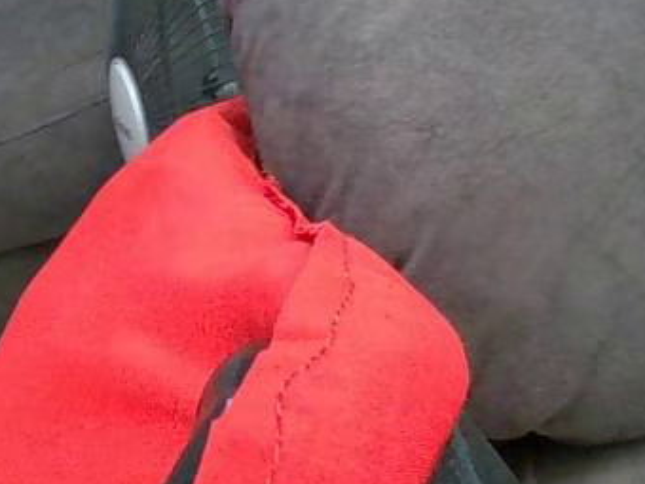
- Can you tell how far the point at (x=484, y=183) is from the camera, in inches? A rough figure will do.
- 8 in
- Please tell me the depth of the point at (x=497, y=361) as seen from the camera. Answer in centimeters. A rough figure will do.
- 22 cm
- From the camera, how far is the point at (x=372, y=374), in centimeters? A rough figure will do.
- 7 cm
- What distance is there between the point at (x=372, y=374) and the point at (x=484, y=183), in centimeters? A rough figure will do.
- 15 cm
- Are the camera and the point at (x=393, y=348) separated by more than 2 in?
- yes
